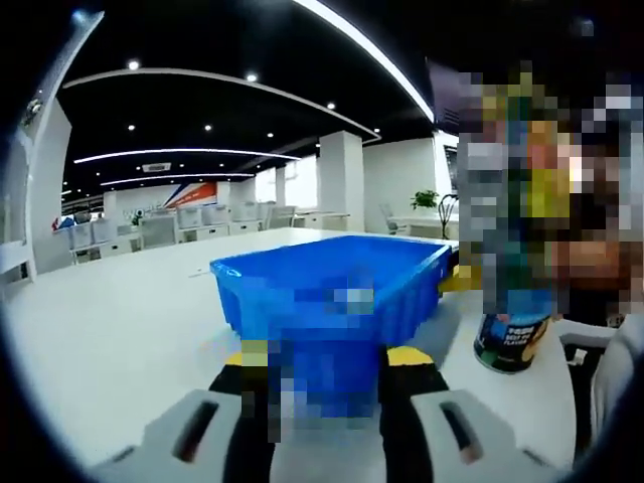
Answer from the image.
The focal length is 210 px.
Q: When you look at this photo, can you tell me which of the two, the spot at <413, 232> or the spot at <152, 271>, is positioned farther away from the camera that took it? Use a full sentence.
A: Given the spot at <413, 232> and the spot at <152, 271>, the farther one from the lens is the spot at <413, 232>.
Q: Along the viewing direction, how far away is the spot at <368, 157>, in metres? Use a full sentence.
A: Judging by eye, the spot at <368, 157> is 5.05 meters from the camera.
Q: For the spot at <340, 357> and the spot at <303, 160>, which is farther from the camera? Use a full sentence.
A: Comparing how far the spot at <340, 357> and the spot at <303, 160> are from the camera, the farther is the spot at <303, 160>.
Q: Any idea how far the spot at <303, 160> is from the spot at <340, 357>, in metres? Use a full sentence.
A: Taking depth into account, the spot at <303, 160> and the spot at <340, 357> are 5.96 meters apart.
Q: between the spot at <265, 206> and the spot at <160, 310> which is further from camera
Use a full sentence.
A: Ranking the spot at <265, 206> and the spot at <160, 310> by depth, the farther comes out as the spot at <265, 206>.
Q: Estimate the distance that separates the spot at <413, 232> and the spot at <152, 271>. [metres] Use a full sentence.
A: Going straight from the spot at <413, 232> to the spot at <152, 271> covers 2.29 meters.
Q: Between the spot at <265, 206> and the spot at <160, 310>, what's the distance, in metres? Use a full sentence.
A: A straight line from the spot at <265, 206> to the spot at <160, 310> would be 2.56 meters long.
